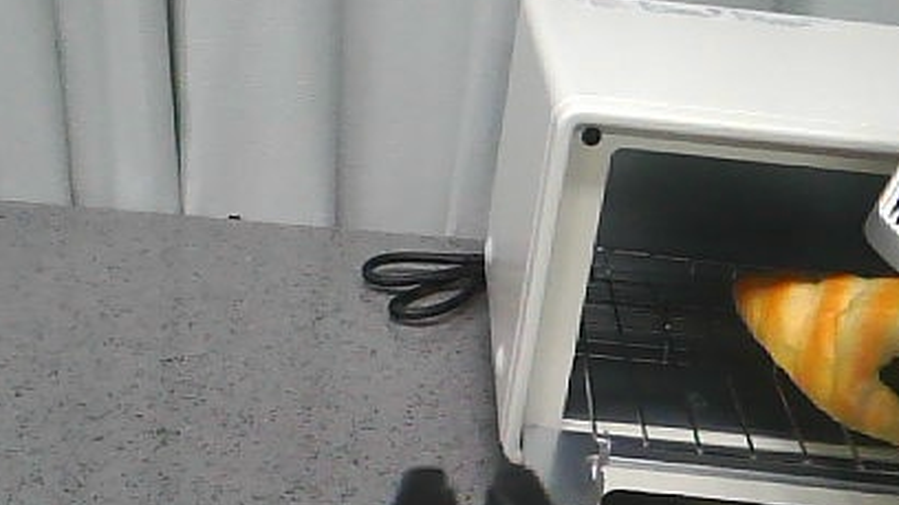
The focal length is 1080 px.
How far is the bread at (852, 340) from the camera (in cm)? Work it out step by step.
Real size ≈ 7.0 cm
Opposite edges: (852, 276), (852, 428)
Size in the image = 428 - 276 = 152 px
Depth = focal length × real size / size in the image = 1080 × 7.0 / 152 = 49.7 cm
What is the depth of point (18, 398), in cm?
54.7
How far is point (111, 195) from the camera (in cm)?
74.3
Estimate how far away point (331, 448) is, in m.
0.538
